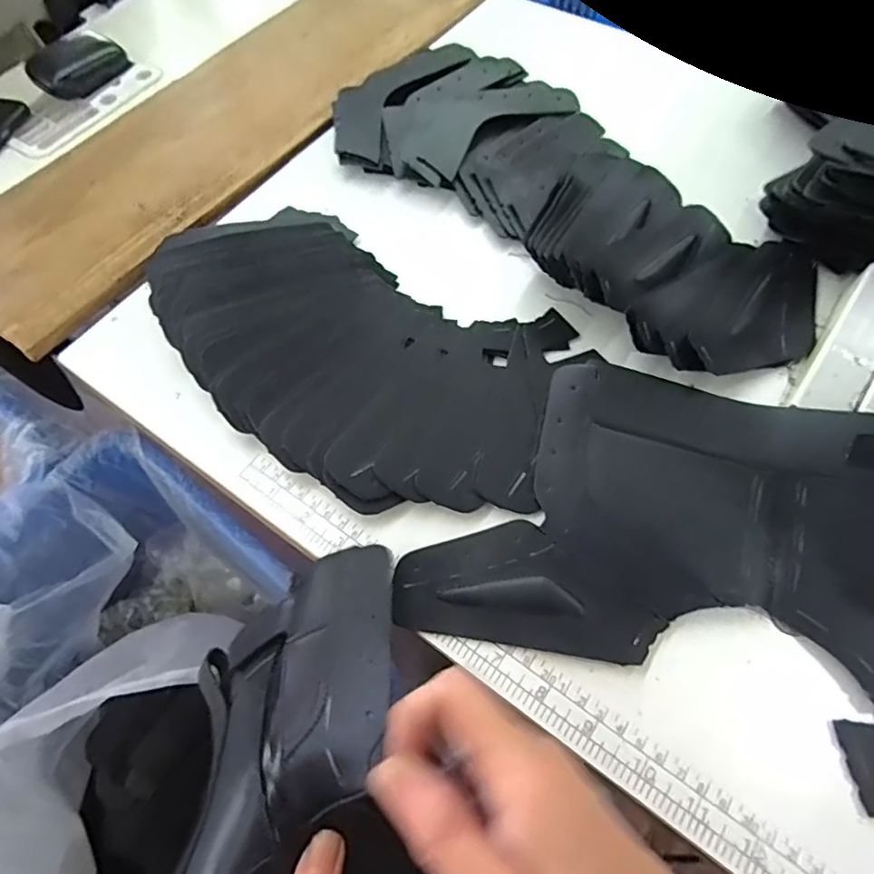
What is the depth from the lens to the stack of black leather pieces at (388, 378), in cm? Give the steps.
Edge pixels: (147, 279), (539, 446)
Actual size across the view ≈ 26.9 cm
Size in pixels = sqrt((539 - 147)^2 + (446 - 279)^2) = 426 px
Focal length ≈ 570 px
Distance = focal length * actual size / size in pixels = 570 * 26.9 / 426 = 36.0 cm
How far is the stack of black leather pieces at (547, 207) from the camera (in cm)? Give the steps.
Edge pixels: (369, 76), (808, 354)
Actual size across the view ≈ 37.7 cm
Size in pixels = sqrt((808 - 369)^2 + (354 - 76)^2) = 520 px
Distance = focal length * actual size / size in pixels = 570 * 37.7 / 520 = 41.3 cm
